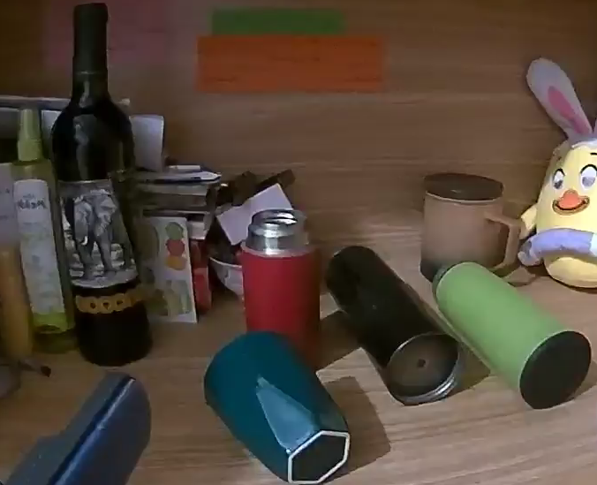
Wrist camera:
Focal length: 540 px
How far from the camera would you say the spot at pixel <365, 435> is?

The depth is 359 millimeters.

What's the depth to the spot at pixel <342, 213>?

That's 634 millimeters.

Pick the farther one: the spot at pixel <168, 342> or the spot at pixel <402, 443>.

I'd go with the spot at pixel <168, 342>.

How far is the spot at pixel <570, 47> from me, looking through this camera?

About 592 millimeters from the camera.

